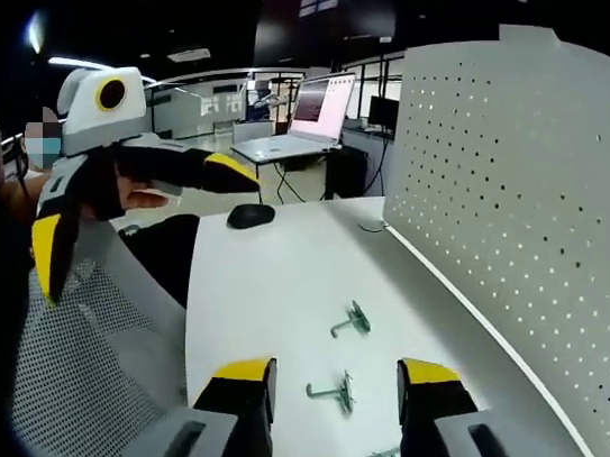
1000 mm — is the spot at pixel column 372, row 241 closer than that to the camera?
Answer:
Yes.
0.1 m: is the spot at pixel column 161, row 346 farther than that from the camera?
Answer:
Yes.
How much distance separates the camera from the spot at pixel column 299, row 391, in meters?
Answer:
Approximately 0.188 m.
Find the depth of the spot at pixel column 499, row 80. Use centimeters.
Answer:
Approximately 17.0 cm.
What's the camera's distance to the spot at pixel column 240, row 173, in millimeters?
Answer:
Approximately 165 mm.
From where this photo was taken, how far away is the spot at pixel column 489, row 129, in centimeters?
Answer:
Approximately 20.8 cm.
